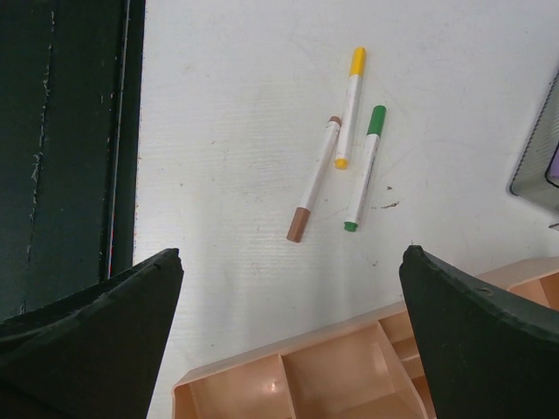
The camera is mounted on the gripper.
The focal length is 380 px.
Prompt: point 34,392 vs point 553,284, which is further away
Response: point 553,284

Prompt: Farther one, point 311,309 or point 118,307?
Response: point 311,309

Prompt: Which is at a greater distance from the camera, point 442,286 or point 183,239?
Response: point 183,239

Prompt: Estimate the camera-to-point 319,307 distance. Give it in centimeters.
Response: around 32.8 cm

